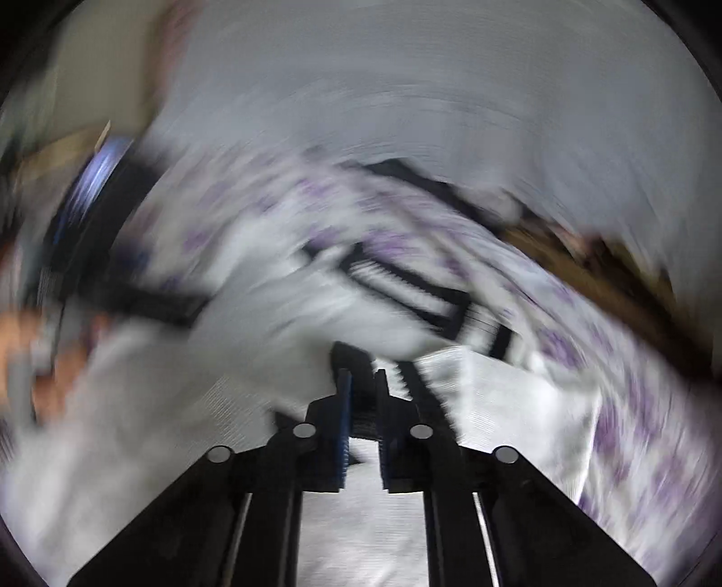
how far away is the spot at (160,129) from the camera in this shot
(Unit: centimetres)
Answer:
57.7cm.
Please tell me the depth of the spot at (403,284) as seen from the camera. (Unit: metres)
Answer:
0.267m.
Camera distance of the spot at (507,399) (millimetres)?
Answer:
181mm.
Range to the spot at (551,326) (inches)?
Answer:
9.6in.
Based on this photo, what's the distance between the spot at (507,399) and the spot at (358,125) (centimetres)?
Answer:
57.2cm.
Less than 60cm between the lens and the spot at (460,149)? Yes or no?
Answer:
Yes.
